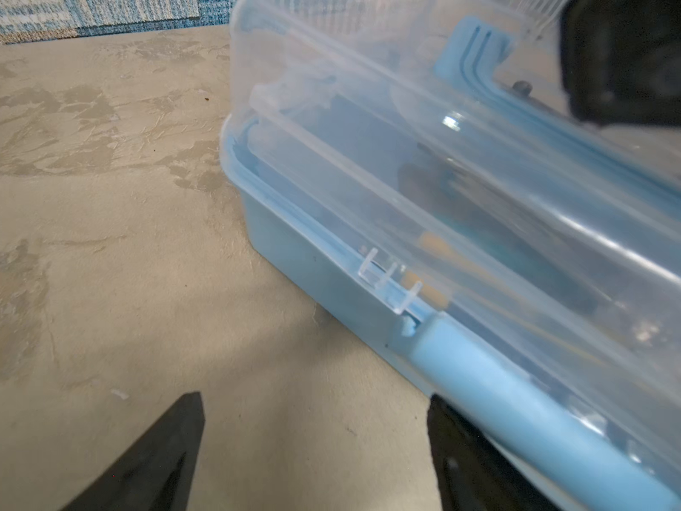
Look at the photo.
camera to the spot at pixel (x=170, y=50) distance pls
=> 0.274 metres.
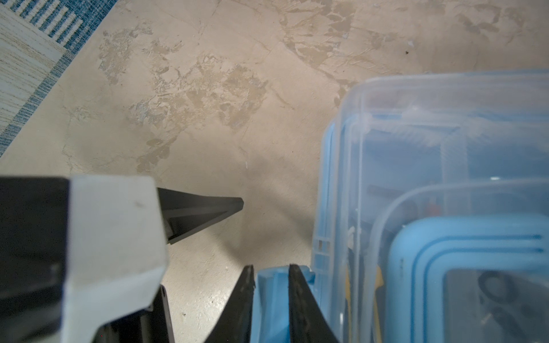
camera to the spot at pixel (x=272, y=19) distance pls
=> 0.291 metres.
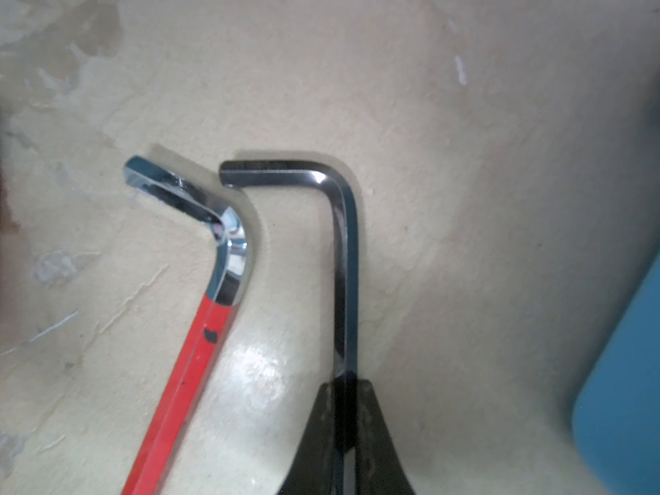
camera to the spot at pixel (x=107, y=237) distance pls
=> 0.109 metres.
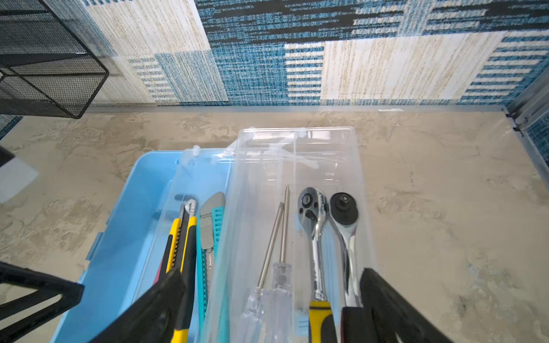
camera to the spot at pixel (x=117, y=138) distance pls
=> 0.445 metres.
